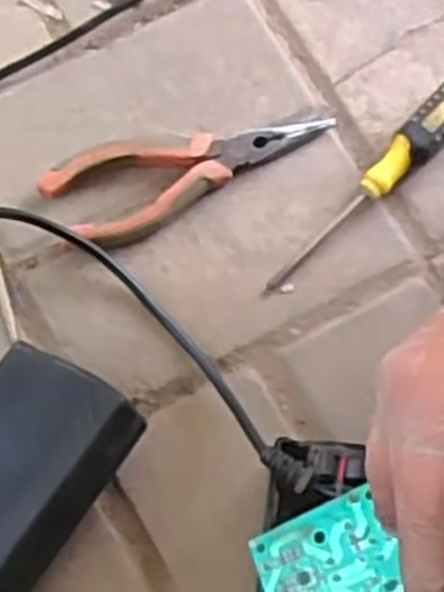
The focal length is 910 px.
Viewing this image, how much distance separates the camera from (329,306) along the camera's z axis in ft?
1.574

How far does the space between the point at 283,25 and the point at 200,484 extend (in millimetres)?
266

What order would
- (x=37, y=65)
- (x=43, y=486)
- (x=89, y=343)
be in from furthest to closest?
(x=37, y=65) → (x=89, y=343) → (x=43, y=486)

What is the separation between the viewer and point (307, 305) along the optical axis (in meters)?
0.478

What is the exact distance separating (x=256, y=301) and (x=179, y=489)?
107 millimetres

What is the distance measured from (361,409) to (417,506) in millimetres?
197

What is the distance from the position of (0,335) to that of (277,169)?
0.174 meters

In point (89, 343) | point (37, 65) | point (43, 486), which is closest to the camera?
point (43, 486)

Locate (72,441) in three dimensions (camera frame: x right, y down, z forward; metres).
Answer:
(-0.066, 0.064, 0.394)

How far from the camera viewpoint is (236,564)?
42.6 centimetres

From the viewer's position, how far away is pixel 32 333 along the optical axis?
0.462 meters

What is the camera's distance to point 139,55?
1.709 ft

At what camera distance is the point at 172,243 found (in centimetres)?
48.3

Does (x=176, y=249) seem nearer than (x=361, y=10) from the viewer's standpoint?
Yes

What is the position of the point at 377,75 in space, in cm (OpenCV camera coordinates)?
(8.6, -12.3, 52.9)

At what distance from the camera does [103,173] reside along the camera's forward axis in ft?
1.592

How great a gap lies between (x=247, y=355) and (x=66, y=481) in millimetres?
124

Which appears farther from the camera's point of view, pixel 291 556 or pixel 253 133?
pixel 253 133

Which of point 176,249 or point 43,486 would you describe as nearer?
point 43,486

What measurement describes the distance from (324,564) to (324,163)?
0.225 metres

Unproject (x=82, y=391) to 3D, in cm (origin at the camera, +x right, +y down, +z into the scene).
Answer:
(-6.3, 4.3, 40.4)

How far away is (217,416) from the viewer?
45.4cm

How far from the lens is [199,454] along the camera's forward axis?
1.464ft
